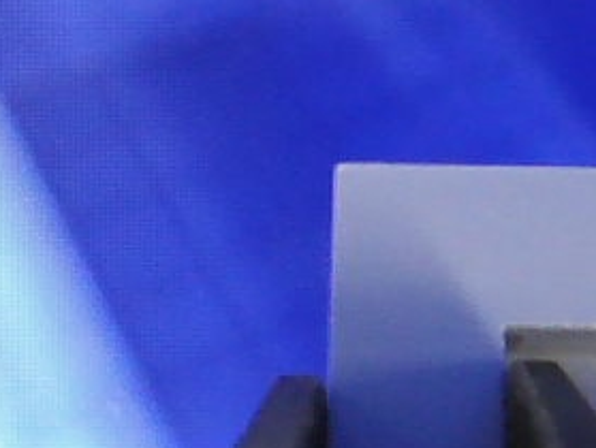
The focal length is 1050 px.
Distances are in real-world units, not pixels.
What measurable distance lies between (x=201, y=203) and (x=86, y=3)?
0.241ft

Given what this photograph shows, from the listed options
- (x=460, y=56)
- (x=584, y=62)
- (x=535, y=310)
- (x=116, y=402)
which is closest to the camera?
(x=535, y=310)

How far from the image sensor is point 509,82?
0.385 metres

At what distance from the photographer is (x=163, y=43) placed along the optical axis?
0.373 m

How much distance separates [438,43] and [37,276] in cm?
16.9

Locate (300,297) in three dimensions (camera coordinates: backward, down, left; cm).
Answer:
(-33.1, 2.3, -0.1)

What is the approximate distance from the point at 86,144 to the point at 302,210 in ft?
0.243

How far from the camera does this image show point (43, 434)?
30.0cm

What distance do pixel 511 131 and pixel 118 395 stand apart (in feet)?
0.543

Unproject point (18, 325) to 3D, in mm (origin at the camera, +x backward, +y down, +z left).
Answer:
(-318, 29, 80)

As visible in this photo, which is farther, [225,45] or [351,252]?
[225,45]

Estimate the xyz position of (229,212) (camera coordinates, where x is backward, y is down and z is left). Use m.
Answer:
(-0.347, -0.004, 0.022)

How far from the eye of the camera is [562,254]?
11.5 centimetres

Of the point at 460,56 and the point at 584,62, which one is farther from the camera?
the point at 460,56

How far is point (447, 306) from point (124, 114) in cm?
26.4

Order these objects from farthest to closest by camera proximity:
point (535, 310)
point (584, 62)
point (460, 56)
1. point (460, 56)
2. point (584, 62)
3. point (535, 310)

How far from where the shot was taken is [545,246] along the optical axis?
116 mm

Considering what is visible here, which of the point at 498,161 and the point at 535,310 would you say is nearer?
the point at 535,310

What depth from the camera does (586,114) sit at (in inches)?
14.49

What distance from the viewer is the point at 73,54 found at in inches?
14.05

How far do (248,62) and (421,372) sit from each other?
28.1 centimetres

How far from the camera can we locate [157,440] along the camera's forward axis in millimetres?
302

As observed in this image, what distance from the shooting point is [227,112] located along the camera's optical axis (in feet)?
1.212
